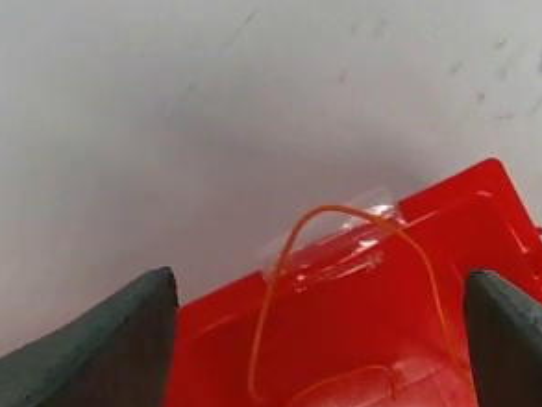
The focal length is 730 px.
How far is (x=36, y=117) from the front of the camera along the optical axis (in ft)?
0.987

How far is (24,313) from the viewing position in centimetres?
29.2

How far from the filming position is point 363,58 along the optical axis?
0.985 ft

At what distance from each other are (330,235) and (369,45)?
0.116m

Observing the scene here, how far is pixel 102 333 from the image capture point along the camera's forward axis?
0.107 m

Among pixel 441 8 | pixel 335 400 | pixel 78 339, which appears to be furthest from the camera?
pixel 441 8

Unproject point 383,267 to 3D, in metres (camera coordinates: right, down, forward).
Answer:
(0.045, 0.025, 0.288)

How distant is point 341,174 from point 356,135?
0.017 meters

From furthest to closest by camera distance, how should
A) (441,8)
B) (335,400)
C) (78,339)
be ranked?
1. (441,8)
2. (335,400)
3. (78,339)

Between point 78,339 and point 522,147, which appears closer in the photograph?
point 78,339

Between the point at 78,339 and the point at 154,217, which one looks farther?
the point at 154,217

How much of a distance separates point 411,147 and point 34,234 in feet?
0.510

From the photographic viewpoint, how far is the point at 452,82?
299mm

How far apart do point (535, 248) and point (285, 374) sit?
114 millimetres

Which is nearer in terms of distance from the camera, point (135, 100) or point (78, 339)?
point (78, 339)

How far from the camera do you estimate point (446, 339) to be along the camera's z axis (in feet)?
0.924

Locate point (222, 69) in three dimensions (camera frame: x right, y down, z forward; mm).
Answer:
(-19, -55, 301)

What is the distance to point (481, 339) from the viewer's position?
5.20 inches

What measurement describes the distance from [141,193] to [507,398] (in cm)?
20.7

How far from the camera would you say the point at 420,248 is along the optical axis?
218 mm

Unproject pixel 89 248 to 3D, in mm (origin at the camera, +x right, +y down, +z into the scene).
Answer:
(-71, 18, 294)

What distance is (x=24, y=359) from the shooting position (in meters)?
0.098

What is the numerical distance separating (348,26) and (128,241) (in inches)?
4.96
